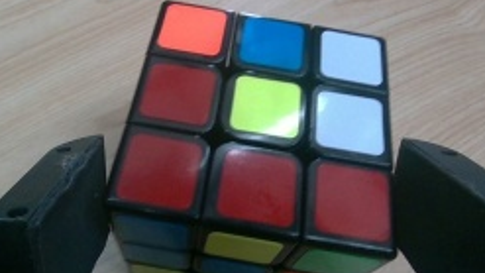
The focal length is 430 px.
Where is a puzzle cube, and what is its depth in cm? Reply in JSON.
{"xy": [248, 203], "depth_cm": 7.6}
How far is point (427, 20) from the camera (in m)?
0.190
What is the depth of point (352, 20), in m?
0.187
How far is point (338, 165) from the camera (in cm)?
8.1
